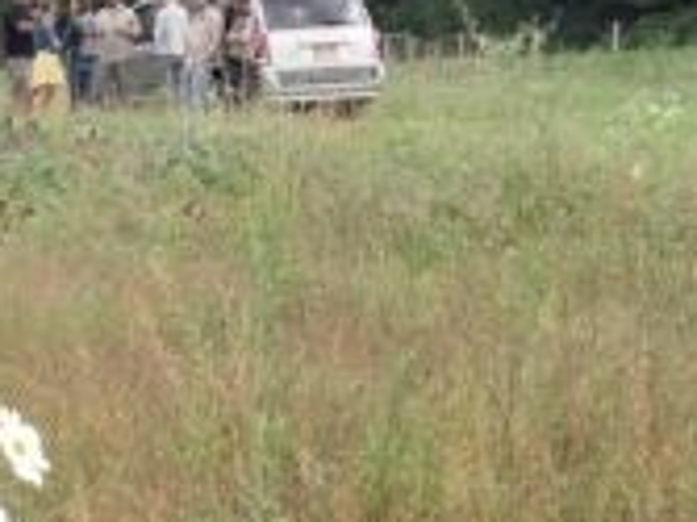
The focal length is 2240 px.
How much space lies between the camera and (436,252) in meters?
7.63

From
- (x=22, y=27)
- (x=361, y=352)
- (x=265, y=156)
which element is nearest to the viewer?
(x=361, y=352)

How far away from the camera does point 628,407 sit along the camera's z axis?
4849mm

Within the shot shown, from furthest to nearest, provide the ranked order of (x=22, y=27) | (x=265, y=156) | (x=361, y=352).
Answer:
(x=22, y=27) → (x=265, y=156) → (x=361, y=352)

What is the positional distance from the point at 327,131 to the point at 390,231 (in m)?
4.32

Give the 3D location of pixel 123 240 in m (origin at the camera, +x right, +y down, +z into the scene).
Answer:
(-0.79, -0.07, 7.85)

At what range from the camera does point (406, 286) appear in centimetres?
677

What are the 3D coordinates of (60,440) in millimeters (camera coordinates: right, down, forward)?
(-601, 374, 4629)

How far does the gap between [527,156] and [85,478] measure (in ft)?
18.6

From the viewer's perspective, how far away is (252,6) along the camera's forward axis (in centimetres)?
2133

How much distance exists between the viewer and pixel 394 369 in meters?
5.32

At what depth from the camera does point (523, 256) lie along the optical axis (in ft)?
23.8

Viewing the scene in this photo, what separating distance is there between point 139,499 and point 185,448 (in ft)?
1.34

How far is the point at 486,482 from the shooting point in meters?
4.24

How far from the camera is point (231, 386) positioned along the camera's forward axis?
490cm

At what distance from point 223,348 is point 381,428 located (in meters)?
0.92

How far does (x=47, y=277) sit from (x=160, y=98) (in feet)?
41.2

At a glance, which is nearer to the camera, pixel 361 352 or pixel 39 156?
pixel 361 352

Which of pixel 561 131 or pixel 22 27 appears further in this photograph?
pixel 22 27

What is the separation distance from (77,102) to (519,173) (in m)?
12.4

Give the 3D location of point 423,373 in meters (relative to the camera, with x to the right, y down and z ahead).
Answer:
(0.18, 0.27, 5.43)

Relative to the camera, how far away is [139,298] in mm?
6059
